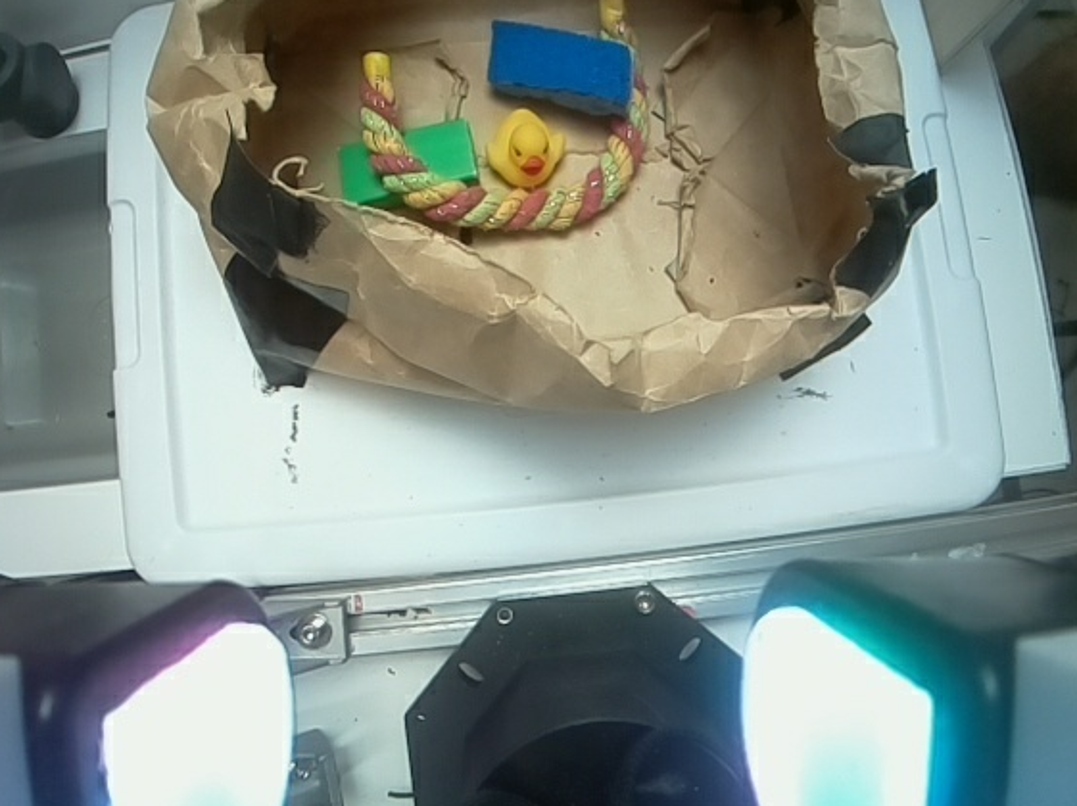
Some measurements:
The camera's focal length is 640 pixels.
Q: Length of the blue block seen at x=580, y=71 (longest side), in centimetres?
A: 6.5 centimetres
